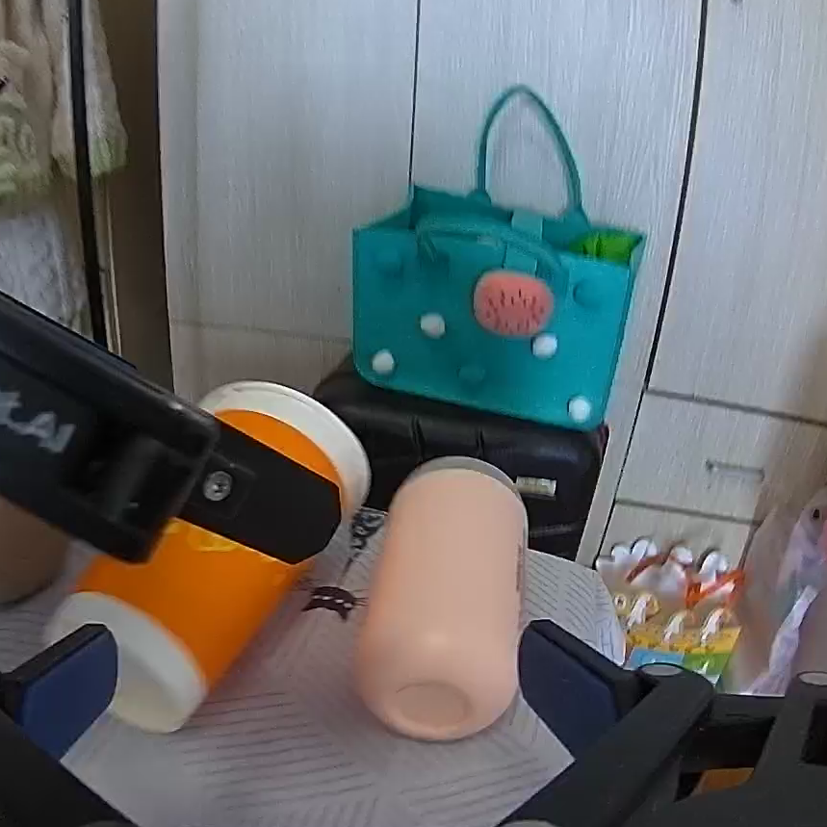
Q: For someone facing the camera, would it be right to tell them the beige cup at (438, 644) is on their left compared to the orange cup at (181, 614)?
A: Yes
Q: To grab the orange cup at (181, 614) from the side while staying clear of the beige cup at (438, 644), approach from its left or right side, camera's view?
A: Left
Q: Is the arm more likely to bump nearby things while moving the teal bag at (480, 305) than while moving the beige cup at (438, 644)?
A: Yes
